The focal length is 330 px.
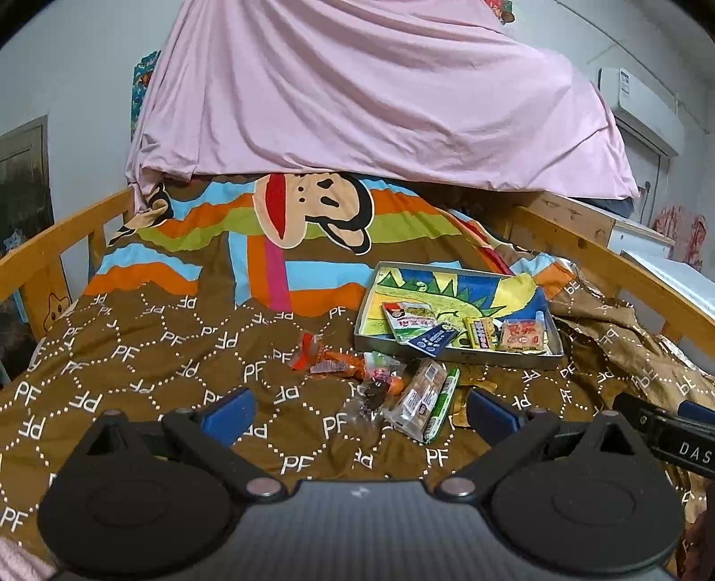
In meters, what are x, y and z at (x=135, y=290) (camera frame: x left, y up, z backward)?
(0.358, 0.030, -0.436)

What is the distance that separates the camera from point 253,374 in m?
0.413

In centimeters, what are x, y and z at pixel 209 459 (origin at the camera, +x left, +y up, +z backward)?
(3.6, -3.6, -6.7)

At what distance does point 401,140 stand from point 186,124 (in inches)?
24.07

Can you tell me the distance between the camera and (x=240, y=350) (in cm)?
44.3

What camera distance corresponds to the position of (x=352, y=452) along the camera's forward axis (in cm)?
34.1

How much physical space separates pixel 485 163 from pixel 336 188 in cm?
41.5

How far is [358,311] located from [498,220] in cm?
64.7

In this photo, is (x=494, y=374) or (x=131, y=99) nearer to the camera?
(x=494, y=374)

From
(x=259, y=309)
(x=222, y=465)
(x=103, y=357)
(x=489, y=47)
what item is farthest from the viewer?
(x=489, y=47)

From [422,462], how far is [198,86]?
1.078 m

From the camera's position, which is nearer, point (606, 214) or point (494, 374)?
point (494, 374)

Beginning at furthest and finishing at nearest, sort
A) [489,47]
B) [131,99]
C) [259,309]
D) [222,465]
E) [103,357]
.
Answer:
[131,99] → [489,47] → [259,309] → [103,357] → [222,465]

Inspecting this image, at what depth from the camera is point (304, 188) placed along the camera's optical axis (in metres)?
0.767

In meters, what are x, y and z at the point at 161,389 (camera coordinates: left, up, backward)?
(0.238, -0.096, -0.335)

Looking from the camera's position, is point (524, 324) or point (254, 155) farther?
point (254, 155)

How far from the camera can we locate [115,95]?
0.776 meters

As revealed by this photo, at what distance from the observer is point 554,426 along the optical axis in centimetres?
7.9

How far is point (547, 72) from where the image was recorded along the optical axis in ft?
2.145

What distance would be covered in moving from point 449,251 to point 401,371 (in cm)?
38.6

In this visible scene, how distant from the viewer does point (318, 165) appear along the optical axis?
0.798m

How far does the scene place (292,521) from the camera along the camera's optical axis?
49 millimetres

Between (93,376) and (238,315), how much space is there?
0.245 metres
